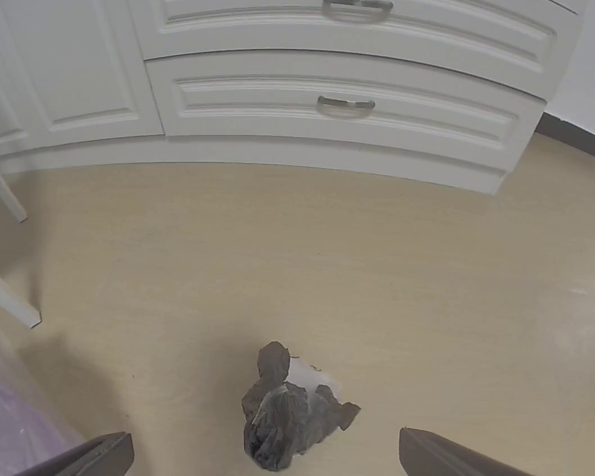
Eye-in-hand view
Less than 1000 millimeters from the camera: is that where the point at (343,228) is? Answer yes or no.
yes
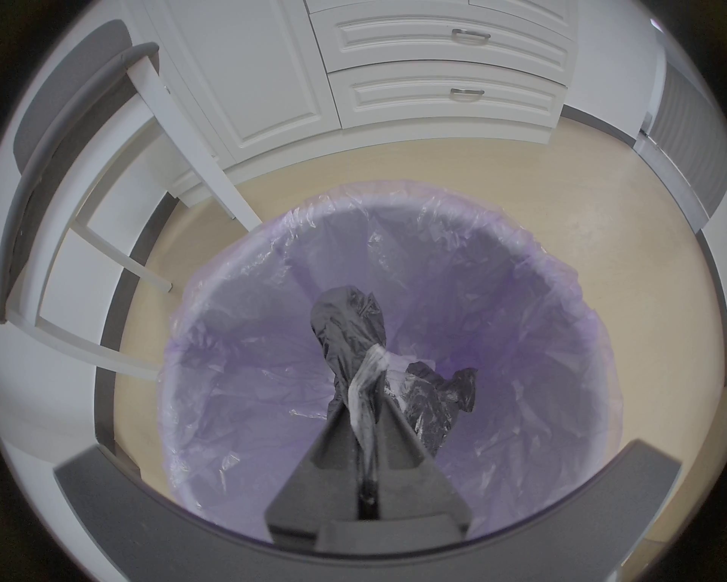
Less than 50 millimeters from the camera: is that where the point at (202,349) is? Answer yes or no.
no
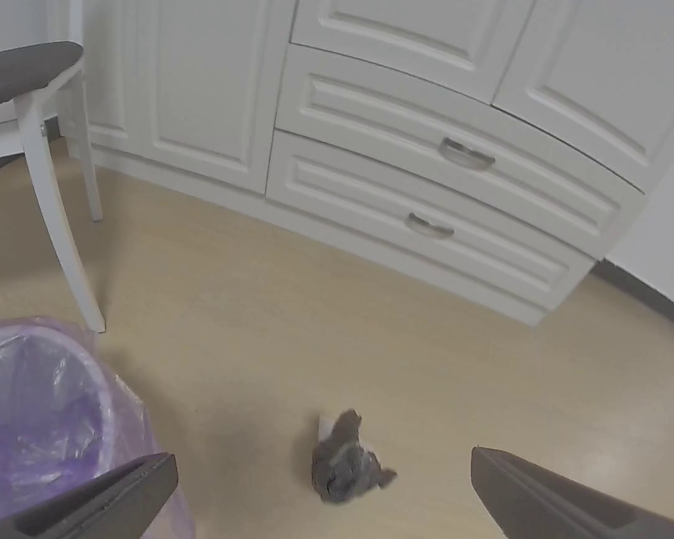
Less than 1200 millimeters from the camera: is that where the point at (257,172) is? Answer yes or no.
yes
